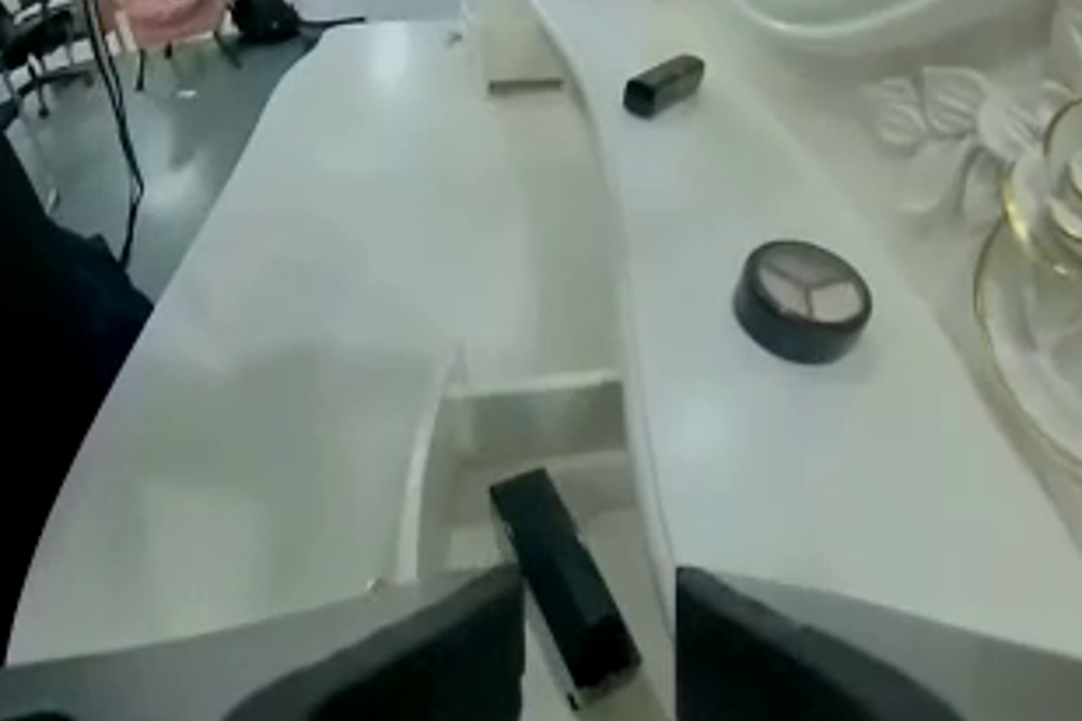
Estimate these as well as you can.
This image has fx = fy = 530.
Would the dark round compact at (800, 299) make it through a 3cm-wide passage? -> no
